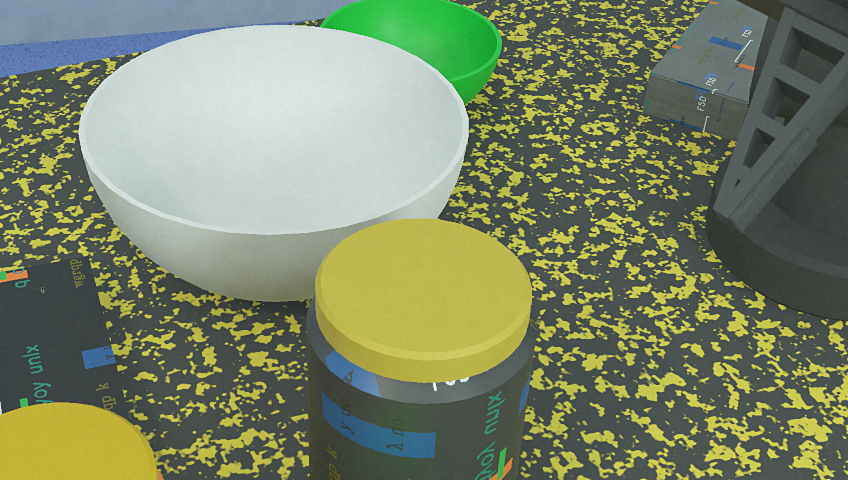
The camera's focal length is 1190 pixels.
The estimated depth of the bowl seen at [269, 151] from the camera is 68.7 centimeters.
The distance from the camera to the point at [182, 209] is 65.1 centimeters.
The distance between the lens and the jar seen at [418, 355] is 41.6 centimeters.
In camera coordinates, the point at [764, 385] has a depth of 58.0 centimeters.
